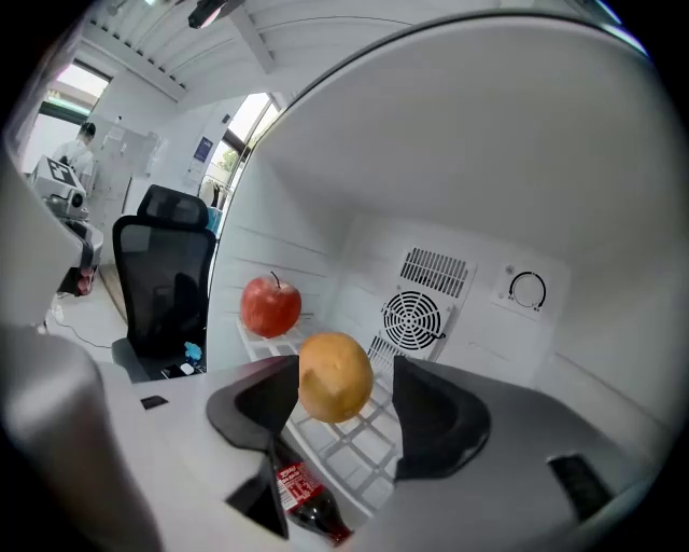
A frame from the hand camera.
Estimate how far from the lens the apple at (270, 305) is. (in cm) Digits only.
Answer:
17.7
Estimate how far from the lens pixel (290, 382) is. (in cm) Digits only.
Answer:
7.7
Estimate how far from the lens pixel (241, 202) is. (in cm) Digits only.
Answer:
17.5
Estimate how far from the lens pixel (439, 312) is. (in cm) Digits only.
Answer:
18.7
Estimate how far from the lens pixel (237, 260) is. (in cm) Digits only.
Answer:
19.5
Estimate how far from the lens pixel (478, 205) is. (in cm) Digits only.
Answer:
12.1
